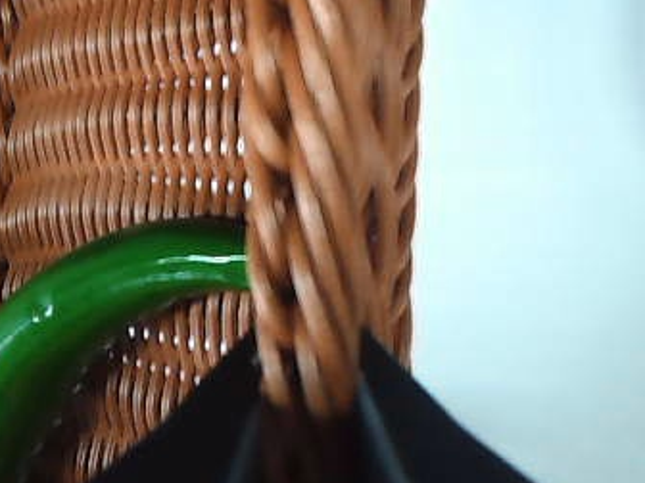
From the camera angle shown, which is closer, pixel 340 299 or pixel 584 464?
pixel 340 299

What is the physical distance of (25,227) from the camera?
0.776 ft

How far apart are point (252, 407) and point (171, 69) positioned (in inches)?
4.60

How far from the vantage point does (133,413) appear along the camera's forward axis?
0.215 metres

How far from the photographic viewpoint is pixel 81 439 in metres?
0.227

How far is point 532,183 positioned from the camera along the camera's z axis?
345 mm

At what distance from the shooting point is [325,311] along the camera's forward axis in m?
0.108

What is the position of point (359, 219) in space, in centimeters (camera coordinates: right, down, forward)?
(0.5, -0.3, 11.2)

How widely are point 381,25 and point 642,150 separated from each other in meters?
0.233

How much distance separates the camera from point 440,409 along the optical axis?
104 millimetres

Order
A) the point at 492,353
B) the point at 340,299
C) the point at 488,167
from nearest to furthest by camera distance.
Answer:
1. the point at 340,299
2. the point at 492,353
3. the point at 488,167

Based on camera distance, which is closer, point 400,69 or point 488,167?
point 400,69

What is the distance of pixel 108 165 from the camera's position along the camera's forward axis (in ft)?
0.702

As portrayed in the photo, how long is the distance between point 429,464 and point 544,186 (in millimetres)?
266

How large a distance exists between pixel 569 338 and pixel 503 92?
10.9 centimetres

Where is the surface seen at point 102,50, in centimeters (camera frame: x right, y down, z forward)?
(-5.6, -4.8, 21.5)

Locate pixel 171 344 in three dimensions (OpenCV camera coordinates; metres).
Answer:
(-0.036, 0.024, 0.206)

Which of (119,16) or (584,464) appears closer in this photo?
(119,16)

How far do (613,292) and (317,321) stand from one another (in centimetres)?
23.2

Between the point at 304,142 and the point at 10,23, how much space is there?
17.0 centimetres

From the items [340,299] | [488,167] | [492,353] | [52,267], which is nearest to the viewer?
[340,299]

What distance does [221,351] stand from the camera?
0.642 feet

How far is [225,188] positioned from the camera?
0.624 ft
